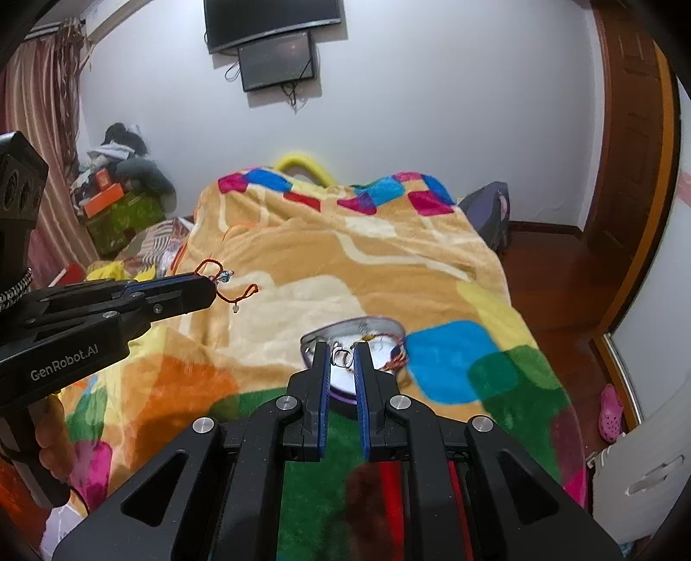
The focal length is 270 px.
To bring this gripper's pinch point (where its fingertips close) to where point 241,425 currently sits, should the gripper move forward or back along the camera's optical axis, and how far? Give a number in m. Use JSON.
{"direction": "back", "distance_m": 0.062}

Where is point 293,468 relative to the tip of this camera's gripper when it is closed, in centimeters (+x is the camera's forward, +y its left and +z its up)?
(4.2, 3.5, -10.7)

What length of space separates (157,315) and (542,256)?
1845mm

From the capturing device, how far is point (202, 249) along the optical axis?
59.2 centimetres

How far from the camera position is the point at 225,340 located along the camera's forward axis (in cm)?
29.9

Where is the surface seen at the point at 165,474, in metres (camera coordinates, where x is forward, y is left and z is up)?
(0.044, 0.044, -0.048)

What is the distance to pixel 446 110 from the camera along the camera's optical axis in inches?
44.00

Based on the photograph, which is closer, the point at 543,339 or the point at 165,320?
the point at 165,320

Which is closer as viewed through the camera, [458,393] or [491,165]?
[458,393]

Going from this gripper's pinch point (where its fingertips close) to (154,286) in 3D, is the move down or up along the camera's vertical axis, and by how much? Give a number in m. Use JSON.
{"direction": "up", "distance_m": 0.036}

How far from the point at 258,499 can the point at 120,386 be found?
272 millimetres

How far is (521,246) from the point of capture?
140.7cm

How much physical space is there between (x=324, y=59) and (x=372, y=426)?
153.2 cm

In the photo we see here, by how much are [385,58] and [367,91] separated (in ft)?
0.728

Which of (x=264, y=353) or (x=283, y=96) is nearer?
(x=264, y=353)

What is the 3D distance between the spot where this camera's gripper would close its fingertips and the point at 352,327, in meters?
0.141

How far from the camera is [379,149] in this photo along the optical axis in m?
1.320

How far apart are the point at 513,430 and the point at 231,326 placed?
12.94 inches

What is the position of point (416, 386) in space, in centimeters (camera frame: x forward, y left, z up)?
(22.1, -7.2, -9.1)

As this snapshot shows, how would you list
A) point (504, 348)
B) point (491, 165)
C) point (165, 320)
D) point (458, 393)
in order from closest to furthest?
1. point (458, 393)
2. point (504, 348)
3. point (165, 320)
4. point (491, 165)

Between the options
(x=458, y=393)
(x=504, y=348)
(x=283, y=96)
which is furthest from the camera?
(x=283, y=96)

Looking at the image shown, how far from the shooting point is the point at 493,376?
0.214 metres

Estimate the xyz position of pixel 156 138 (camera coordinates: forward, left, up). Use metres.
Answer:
(1.279, 1.204, 0.984)

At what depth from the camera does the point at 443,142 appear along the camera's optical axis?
1.243m

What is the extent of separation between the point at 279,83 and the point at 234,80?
29.8 cm

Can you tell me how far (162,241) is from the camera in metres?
0.960

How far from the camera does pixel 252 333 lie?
0.306 meters
